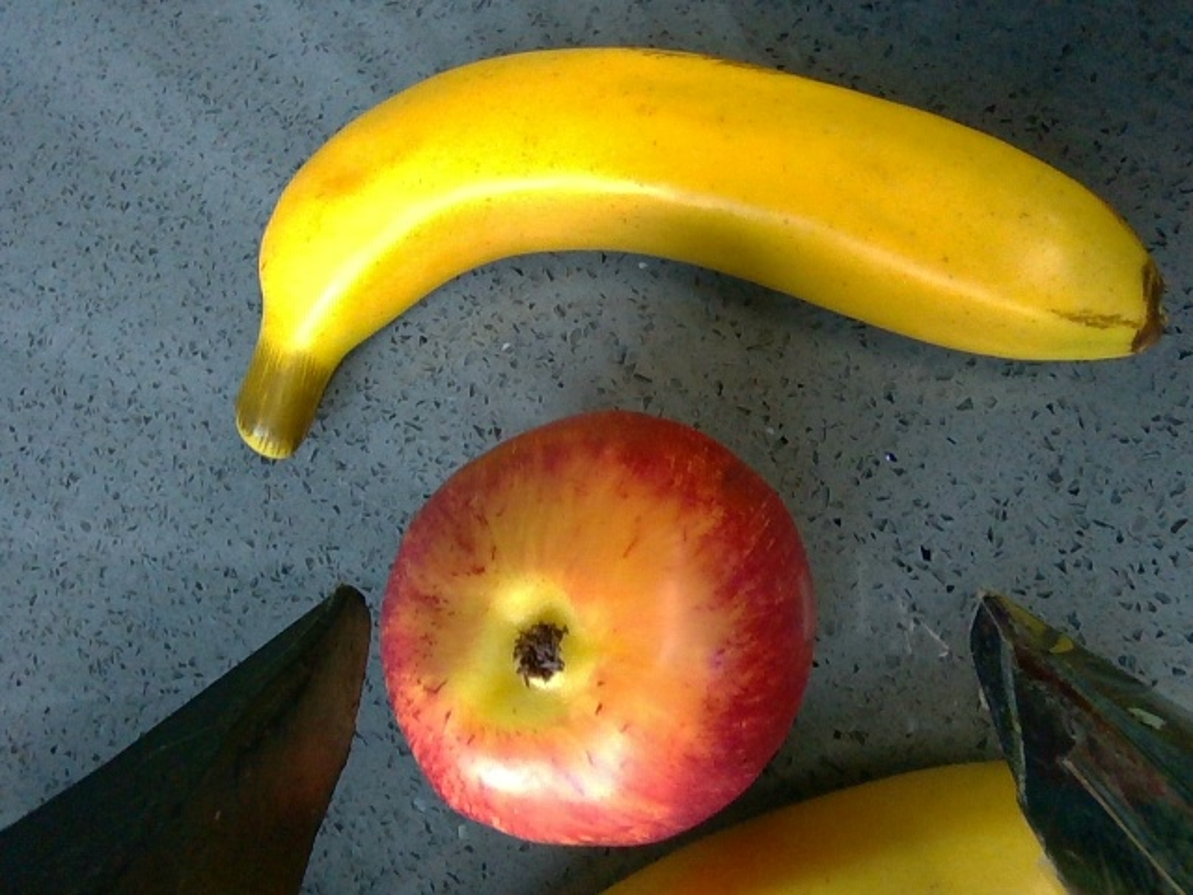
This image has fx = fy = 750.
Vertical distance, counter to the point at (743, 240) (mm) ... 29
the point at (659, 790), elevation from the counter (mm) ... 59
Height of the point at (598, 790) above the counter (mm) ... 62
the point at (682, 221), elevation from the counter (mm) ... 30
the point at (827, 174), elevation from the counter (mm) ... 37
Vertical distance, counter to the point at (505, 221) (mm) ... 28
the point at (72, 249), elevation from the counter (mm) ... 0
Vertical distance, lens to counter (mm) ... 162
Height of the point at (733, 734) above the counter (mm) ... 56
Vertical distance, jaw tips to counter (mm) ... 60
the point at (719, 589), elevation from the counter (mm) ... 60
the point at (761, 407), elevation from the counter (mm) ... 0
